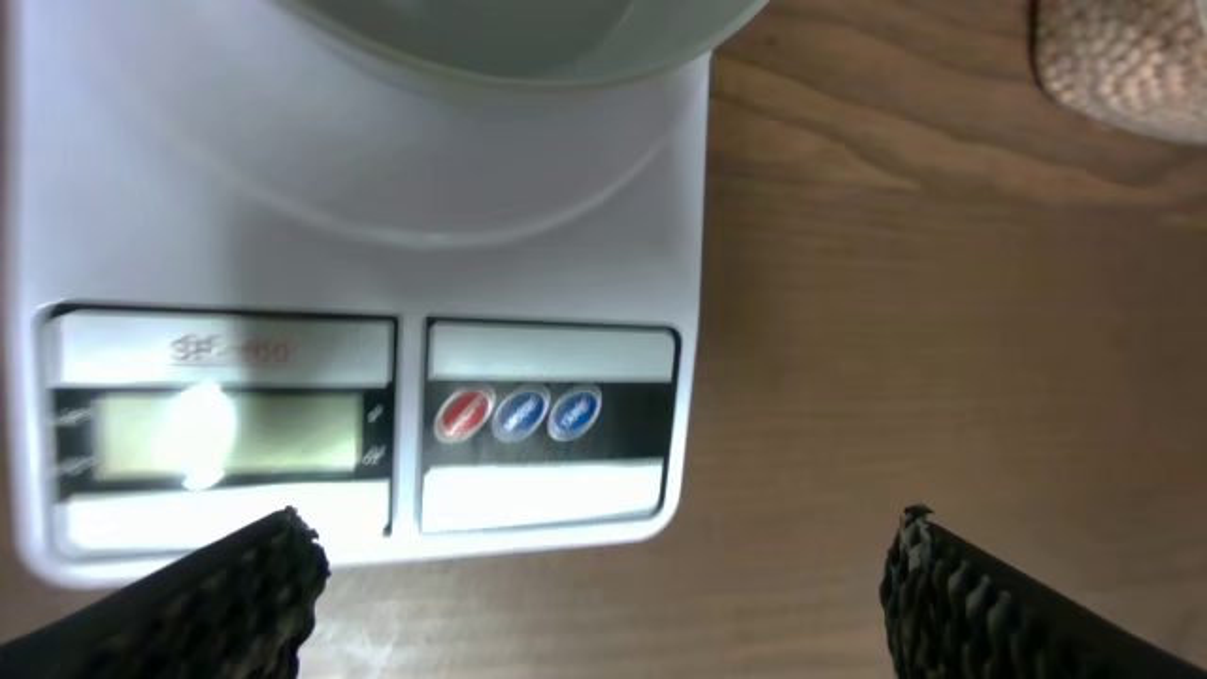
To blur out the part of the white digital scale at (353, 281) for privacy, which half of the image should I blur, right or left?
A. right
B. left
B
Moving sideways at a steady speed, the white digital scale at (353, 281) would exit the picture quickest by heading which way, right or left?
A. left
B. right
A
